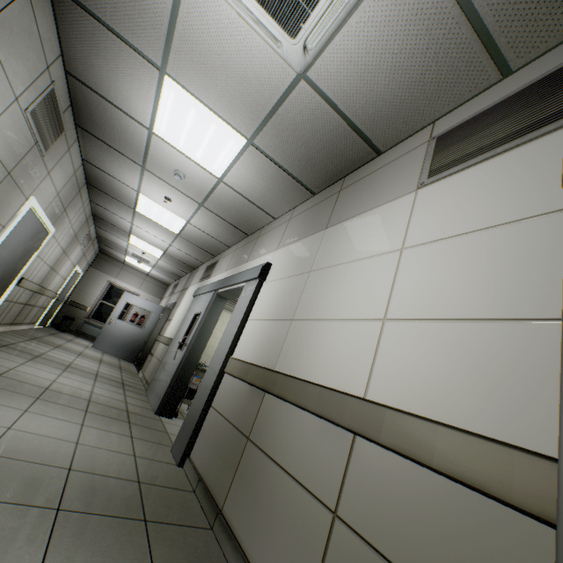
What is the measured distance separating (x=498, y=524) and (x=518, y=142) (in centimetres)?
172

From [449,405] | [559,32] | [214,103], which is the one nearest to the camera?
[449,405]

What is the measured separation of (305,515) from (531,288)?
4.95 feet

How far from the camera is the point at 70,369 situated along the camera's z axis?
500 centimetres

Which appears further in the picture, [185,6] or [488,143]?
[185,6]

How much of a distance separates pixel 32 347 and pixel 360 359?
6762 mm

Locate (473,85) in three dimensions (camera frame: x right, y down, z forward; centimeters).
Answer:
(130, -132, 190)

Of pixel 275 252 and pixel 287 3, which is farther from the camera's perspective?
pixel 275 252

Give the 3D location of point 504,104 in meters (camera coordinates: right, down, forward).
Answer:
(1.35, -1.08, 1.71)

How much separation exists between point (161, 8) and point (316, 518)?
3.57 metres

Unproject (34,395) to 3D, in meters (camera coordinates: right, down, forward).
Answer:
(-2.74, 1.27, 3.13)

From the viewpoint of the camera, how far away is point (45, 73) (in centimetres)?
291

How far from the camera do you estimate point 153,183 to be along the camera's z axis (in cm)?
473

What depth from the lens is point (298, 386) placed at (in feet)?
6.32

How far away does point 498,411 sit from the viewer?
1026 millimetres

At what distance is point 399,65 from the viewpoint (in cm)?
195

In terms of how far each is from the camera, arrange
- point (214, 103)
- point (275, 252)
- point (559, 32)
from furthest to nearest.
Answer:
point (275, 252), point (214, 103), point (559, 32)

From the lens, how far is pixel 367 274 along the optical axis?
1.99 metres

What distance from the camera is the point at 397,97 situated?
7.03 ft

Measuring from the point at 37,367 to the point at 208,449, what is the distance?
352cm

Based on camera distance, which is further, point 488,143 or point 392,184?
point 392,184

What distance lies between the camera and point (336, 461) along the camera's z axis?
1465mm

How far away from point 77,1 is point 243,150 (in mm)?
1782
